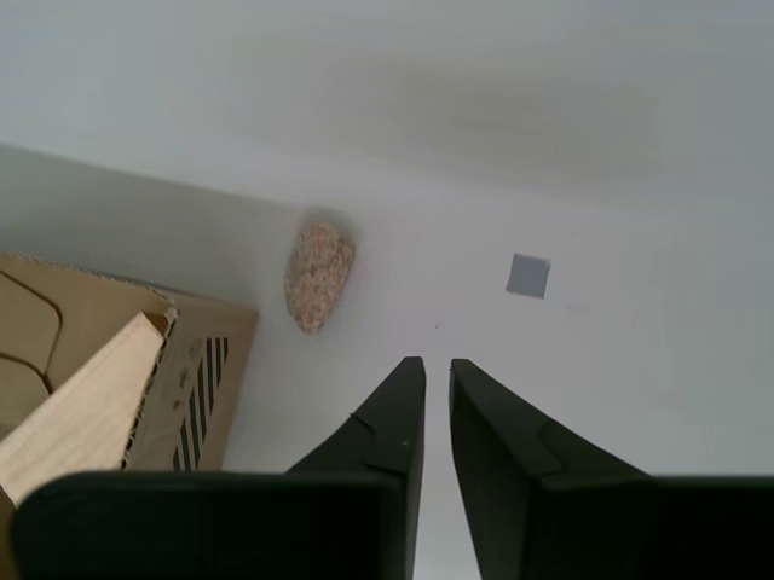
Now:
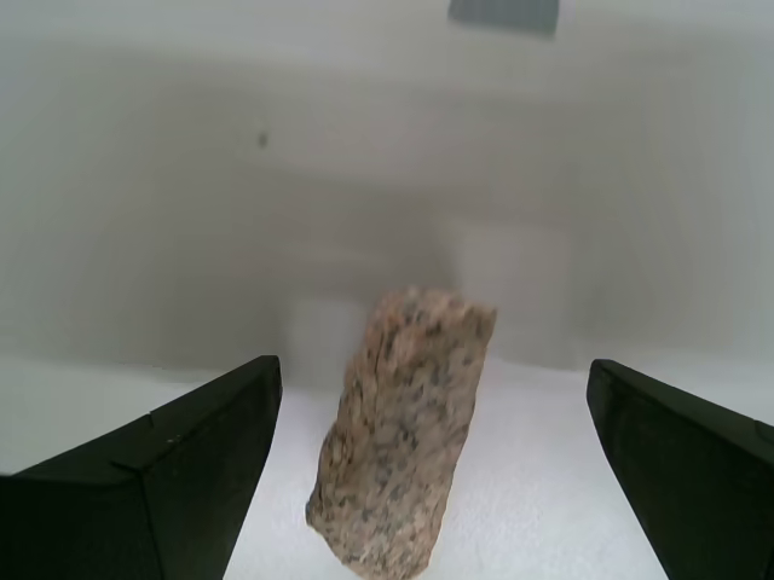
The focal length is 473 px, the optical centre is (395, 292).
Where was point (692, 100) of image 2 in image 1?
[594, 324]
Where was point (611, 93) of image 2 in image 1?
[564, 319]
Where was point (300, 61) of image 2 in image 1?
[453, 301]
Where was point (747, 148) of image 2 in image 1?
[617, 342]
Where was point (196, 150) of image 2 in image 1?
[414, 329]
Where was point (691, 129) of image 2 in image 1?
[594, 334]
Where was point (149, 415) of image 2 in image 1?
on the gripper
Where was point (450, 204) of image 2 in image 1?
[503, 355]
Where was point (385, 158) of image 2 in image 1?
[480, 337]
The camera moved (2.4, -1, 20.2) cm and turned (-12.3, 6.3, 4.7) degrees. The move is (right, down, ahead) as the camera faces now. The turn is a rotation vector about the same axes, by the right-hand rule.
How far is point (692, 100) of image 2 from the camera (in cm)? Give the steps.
In image 1: (594, 324)
Lens distortion: small
Corrected for the turn = (594, 324) rotated by (12.3, -6.3, -4.7) degrees = (535, 209)
Parallax in x = 535 - 692 = -157 px
Pixels from centre = 535 - 395 = 140 px
Depth = (focal length × move right - pixels from centre × move ahead) / parallax = (473 × 2.4 - 140 × 20.2) / (-157) = (1135.2 - 2828) / (-157) = -1692.8 / (-157) = 10.8 cm
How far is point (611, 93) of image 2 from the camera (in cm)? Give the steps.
In image 1: (564, 319)
Lens distortion: small
Corrected for the turn = (564, 319) rotated by (12.3, -6.3, -4.7) degrees = (507, 206)
Parallax in y = 206 - 93 = 113 px
Pixels from centre = 206 - 292 = -86 px
Depth = (focal length × move down - pixels from centre × move ahead) / parallax = (473 × (-1) - (-86) × 20.2) / 113 = (-473 - (-1737.2)) / 113 = 1264.2 / 113 = 11.2 cm
